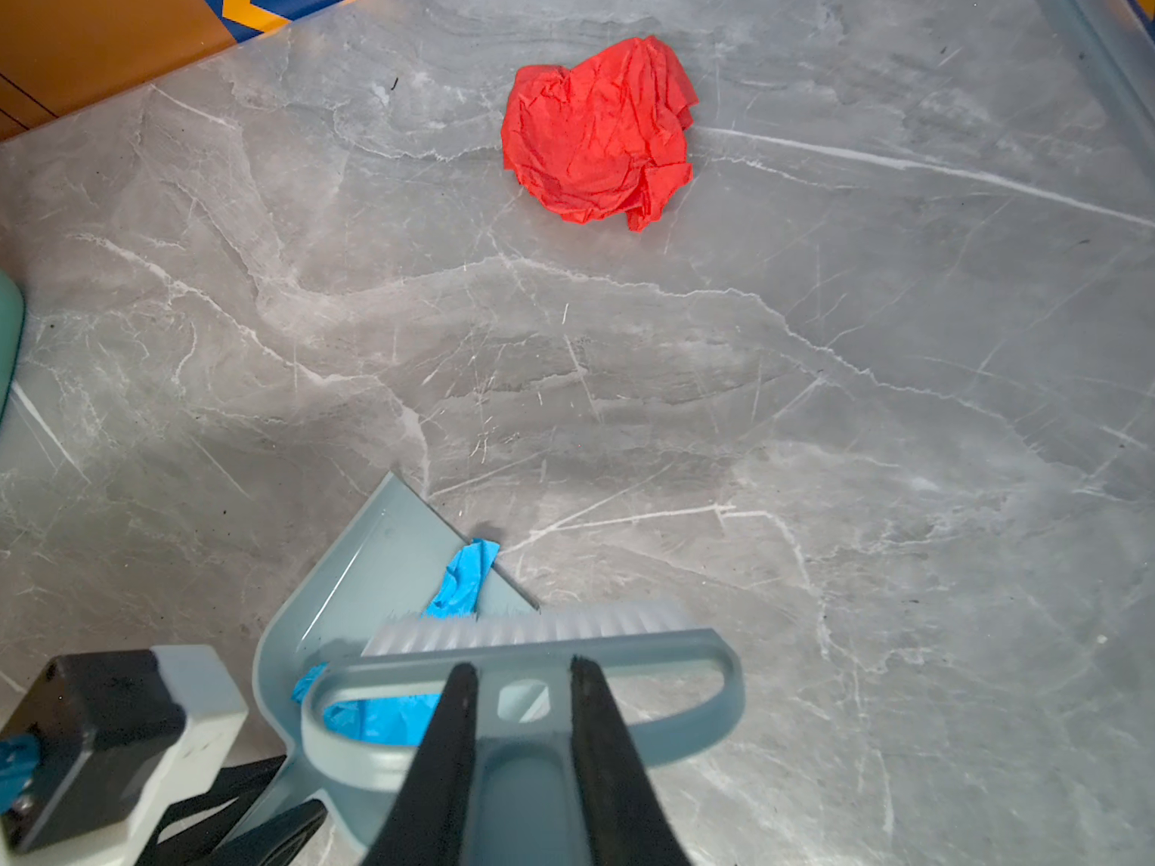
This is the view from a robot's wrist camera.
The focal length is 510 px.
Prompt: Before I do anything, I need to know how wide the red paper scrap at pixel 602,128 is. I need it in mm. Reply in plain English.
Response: The width across the red paper scrap at pixel 602,128 works out to 103 millimeters.

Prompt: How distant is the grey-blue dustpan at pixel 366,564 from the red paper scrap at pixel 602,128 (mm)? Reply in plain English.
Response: distance from the red paper scrap at pixel 602,128 to the grey-blue dustpan at pixel 366,564 is roughly 266 millimeters

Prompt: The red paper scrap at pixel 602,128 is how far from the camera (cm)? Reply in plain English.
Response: Measured from the camera, the red paper scrap at pixel 602,128 is 29.6 centimeters away.

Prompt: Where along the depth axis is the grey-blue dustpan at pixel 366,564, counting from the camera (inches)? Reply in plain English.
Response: The distance between the lens and the grey-blue dustpan at pixel 366,564 is 10.9 inches.

